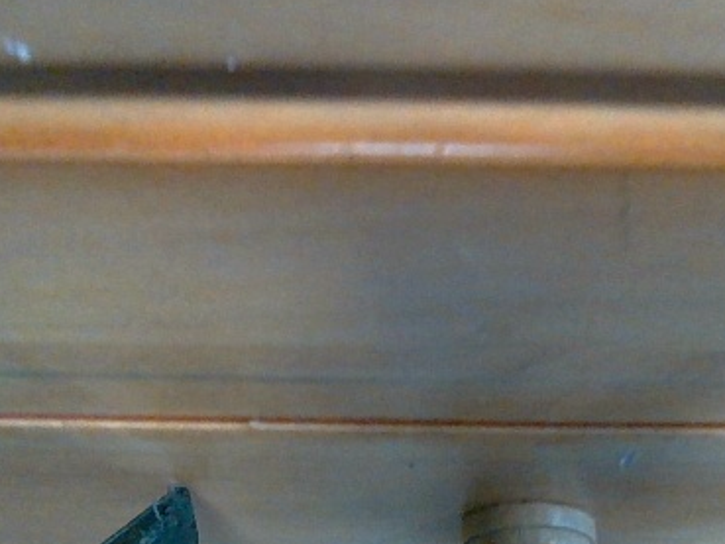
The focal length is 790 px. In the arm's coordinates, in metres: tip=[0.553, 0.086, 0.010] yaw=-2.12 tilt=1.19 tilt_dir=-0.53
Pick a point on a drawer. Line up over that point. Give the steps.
Drawer: at (299, 301)
Spot straight below the gripper: (499, 507)
Offset right in the picture ≈ -0.018 m
Offset up in the picture ≈ -0.004 m
Picture right, in the arm's axes = (cos(yaw), sin(yaw)) = (cos(-2.12), sin(-2.12)) = (-0.522, -0.853)
Picture up, in the arm's axes = (-sin(yaw), cos(yaw)) = (0.853, -0.522)
Move = offset right × picture right + offset up × picture up = -0.018 × (-0.522, -0.853) + (-0.004) × (0.853, -0.522) = (0.006, 0.017) m
Target = tip + move = (0.553, 0.086) + (0.006, 0.017) = (0.559, 0.103) m
Distance to move = √(0.006² + 0.017²) = 0.018 m
Lined up before the move (within 0.02 m)? 0.018 < 0.02, so yes
